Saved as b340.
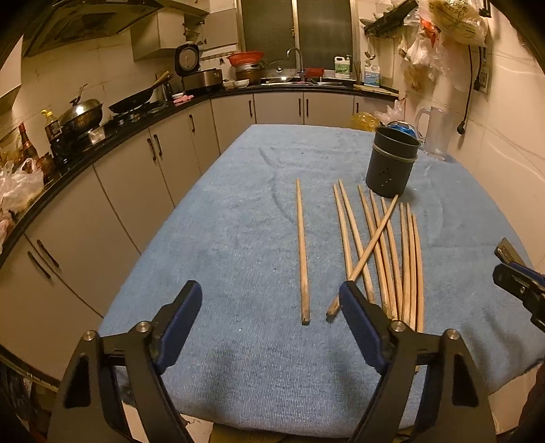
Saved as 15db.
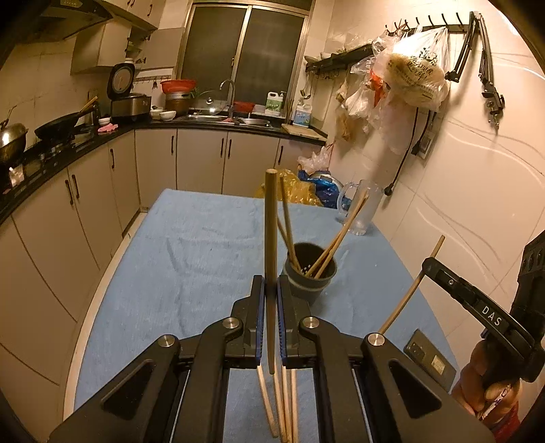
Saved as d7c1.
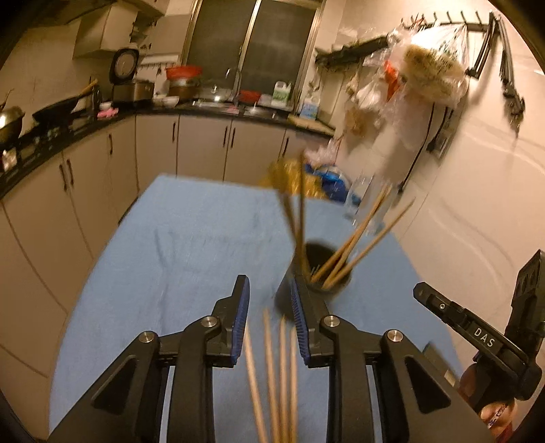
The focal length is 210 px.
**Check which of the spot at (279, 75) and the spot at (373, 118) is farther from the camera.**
the spot at (279, 75)

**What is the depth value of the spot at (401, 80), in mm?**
526 millimetres

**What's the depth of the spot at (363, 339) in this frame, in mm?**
66 millimetres

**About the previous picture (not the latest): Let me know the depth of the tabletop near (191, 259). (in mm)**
391 millimetres

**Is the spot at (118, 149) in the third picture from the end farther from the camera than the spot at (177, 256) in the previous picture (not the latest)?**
yes

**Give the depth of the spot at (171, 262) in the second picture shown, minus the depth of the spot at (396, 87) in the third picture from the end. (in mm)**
-700 millimetres

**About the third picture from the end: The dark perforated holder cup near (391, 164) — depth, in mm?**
271 millimetres

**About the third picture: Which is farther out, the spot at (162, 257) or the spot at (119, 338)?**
the spot at (162, 257)

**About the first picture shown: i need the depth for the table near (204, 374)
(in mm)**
136 millimetres

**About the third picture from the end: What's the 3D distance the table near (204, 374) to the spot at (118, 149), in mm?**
944 millimetres

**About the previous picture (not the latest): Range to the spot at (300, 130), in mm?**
1514 millimetres

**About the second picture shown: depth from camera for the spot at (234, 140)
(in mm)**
1358 millimetres

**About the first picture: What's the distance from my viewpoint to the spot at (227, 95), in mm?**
1355 millimetres

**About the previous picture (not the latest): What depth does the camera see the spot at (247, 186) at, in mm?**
1583 millimetres

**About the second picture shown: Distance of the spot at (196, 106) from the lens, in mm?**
1632 millimetres

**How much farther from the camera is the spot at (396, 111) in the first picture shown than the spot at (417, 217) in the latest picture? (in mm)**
375 millimetres

